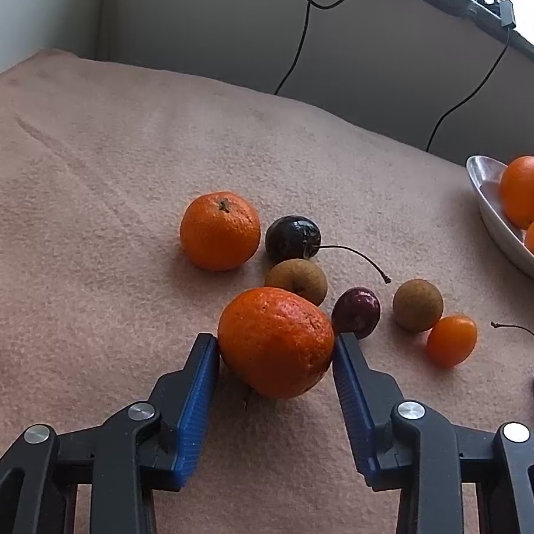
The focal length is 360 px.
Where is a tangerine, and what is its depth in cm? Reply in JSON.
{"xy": [275, 338], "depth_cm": 10.4}
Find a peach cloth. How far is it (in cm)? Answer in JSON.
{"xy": [9, 280], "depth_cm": 12.2}
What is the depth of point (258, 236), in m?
0.164
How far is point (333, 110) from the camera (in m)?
0.465
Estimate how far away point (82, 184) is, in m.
0.173
